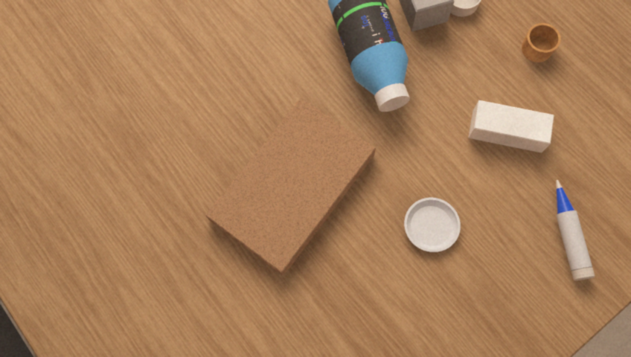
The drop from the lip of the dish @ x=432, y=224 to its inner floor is 0.2 inches.
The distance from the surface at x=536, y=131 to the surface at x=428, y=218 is 5.0 inches.
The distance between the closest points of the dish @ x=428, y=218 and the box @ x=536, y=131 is 2.7 inches.
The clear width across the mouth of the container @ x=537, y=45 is 1.1 inches.
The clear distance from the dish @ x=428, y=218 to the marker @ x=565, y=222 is 3.4 inches.
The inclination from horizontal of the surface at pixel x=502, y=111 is 0°.
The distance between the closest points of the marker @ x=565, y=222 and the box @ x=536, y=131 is 1.2 inches.
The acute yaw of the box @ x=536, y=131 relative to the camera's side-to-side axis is 13°.
